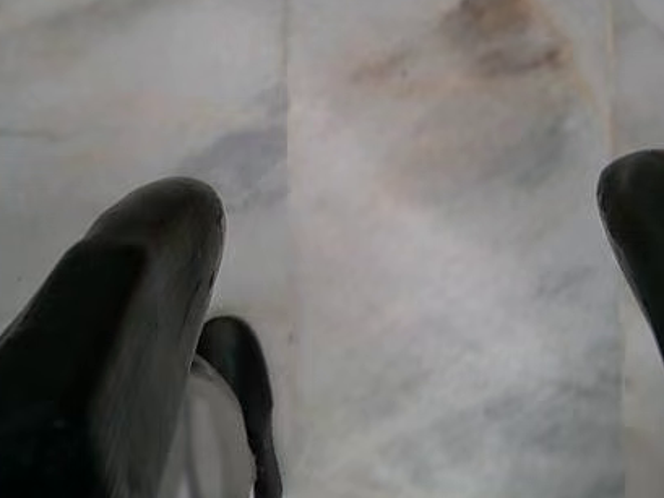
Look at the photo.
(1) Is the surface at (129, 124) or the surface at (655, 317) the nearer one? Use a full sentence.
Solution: From the camera's viewpoint, the closer of the surface at (129, 124) and the surface at (655, 317) is the surface at (655, 317).
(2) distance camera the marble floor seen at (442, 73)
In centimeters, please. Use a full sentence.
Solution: Seen from the camera, the marble floor seen at (442, 73) lies at a depth of 61.6 cm.
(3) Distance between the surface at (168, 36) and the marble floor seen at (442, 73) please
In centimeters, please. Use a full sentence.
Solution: The surface at (168, 36) and the marble floor seen at (442, 73) sit about 26.8 cm from each other.
